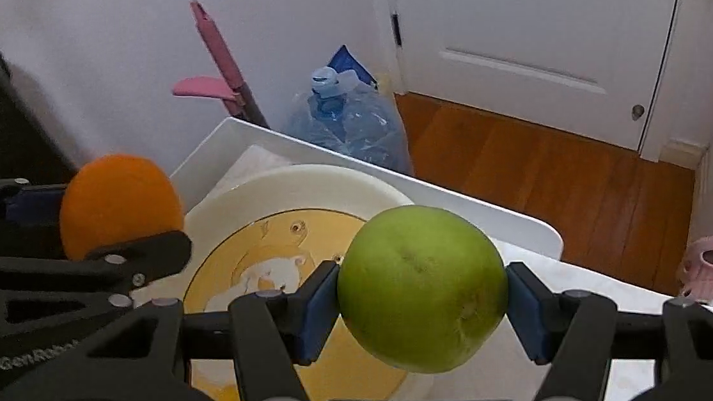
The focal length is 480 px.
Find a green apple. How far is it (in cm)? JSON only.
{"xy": [423, 287], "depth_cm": 11.3}
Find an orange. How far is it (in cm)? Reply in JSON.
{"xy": [119, 204], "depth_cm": 16.2}
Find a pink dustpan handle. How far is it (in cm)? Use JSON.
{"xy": [215, 54], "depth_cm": 47.7}
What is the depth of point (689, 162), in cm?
122.7
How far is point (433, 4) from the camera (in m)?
1.276
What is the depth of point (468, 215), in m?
0.298
